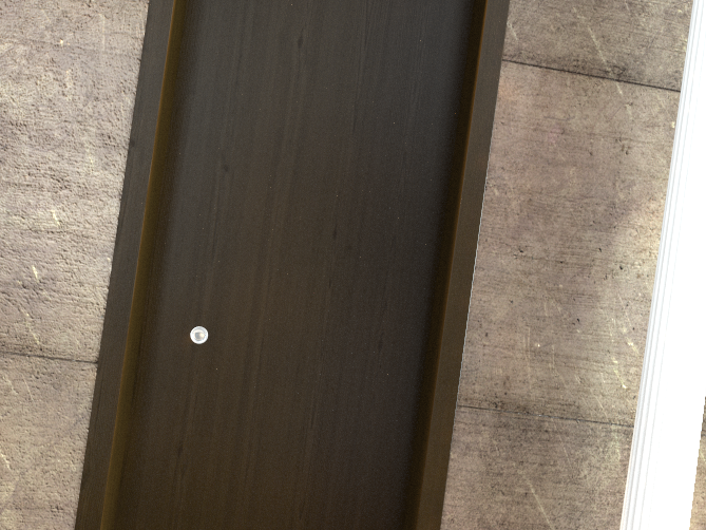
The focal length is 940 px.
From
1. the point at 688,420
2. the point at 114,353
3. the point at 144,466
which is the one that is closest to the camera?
the point at 688,420

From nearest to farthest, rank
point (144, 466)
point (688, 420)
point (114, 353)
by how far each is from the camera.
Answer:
point (688, 420), point (114, 353), point (144, 466)

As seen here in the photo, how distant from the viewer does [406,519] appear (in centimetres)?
283

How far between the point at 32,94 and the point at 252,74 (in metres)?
0.63

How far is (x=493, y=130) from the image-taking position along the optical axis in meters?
2.68

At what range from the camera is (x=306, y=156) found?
9.44 ft

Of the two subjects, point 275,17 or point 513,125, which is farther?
point 275,17

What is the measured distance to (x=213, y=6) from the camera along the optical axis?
9.40 ft

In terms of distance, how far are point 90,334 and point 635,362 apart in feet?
5.08

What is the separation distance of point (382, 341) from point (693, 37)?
4.12 feet

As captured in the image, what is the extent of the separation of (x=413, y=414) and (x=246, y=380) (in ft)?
1.71

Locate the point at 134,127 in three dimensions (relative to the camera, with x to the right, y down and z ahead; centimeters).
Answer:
(-59, -37, 260)

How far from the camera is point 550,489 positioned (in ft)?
8.77

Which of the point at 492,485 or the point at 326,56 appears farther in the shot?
the point at 326,56

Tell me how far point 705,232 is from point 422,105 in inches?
37.8

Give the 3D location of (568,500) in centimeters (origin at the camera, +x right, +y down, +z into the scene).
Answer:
(63, 69, 268)

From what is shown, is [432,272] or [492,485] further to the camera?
[432,272]

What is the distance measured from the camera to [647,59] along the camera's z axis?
2.72 m

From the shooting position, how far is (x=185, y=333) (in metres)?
2.84

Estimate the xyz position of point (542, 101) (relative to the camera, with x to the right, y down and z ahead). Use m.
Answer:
(0.55, -0.47, 2.69)

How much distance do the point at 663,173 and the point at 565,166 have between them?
0.30m

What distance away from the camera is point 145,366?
2.83 meters

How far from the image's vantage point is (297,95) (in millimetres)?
2880
